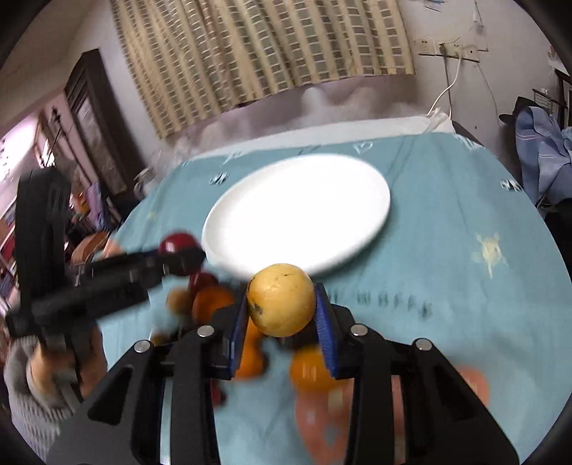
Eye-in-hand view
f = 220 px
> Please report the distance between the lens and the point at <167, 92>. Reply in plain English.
The point at <167, 92> lies at roughly 92.3 cm from the camera.
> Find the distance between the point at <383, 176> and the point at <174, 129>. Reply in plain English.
The Euclidean distance from the point at <383, 176> to the point at <174, 129> measures 120.6 cm.
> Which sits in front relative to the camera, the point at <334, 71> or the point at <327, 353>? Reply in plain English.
Weighing the point at <334, 71> against the point at <327, 353> for camera distance, the nearer is the point at <327, 353>.
